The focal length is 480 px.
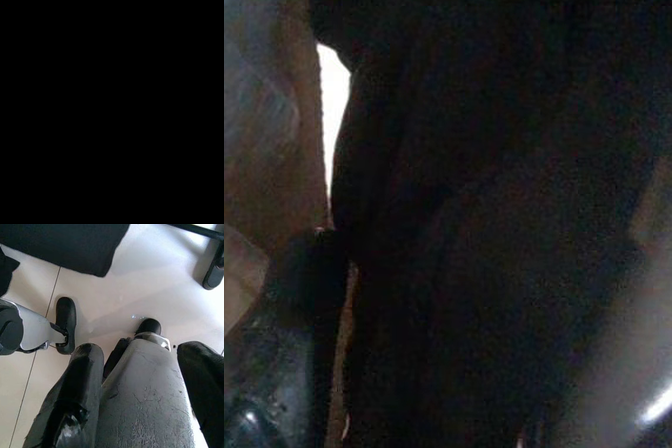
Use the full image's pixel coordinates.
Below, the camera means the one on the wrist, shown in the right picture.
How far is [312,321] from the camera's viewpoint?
0.068 meters

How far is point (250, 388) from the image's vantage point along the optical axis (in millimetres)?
56

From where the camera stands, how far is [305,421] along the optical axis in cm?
6.0

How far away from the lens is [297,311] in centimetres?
6.7

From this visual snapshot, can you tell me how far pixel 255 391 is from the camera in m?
0.056
